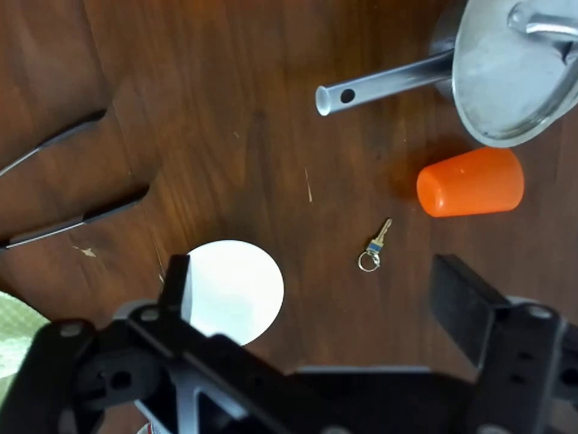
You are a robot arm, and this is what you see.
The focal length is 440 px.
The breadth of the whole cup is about 6.7cm.
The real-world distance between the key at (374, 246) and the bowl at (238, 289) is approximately 17.4cm.
